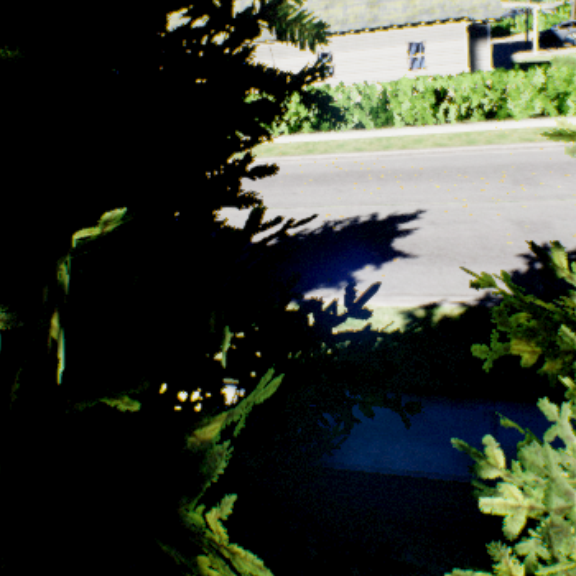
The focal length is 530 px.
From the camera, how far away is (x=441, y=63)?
25004 millimetres

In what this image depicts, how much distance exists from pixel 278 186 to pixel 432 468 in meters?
11.2

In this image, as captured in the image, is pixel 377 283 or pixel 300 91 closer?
pixel 300 91

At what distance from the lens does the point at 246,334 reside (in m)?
4.38

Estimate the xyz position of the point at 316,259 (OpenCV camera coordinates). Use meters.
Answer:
(0.60, -0.61, 10.34)

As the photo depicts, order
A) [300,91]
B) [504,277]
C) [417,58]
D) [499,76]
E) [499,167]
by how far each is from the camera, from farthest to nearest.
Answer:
[417,58], [499,76], [499,167], [504,277], [300,91]

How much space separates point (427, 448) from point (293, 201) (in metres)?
9.54

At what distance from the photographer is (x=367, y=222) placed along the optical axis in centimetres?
1146

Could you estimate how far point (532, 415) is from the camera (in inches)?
228

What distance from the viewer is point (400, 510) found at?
502 cm

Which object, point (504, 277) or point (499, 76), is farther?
point (499, 76)

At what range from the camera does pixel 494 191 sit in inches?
465

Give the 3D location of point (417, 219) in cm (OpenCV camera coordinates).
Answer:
(284, -151, 1115)

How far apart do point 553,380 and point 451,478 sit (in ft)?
6.49

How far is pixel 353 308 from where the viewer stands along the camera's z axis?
4.25 meters

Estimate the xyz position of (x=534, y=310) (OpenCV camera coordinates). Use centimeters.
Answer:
(137, 12, 283)

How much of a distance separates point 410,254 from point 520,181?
4493 millimetres

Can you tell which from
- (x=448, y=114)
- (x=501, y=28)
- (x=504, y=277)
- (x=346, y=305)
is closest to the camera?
(x=504, y=277)

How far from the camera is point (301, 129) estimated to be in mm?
21237

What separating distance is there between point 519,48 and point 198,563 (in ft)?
144

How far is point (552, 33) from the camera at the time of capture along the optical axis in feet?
116

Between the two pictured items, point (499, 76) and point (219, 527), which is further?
point (499, 76)

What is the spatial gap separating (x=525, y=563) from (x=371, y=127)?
58.3ft
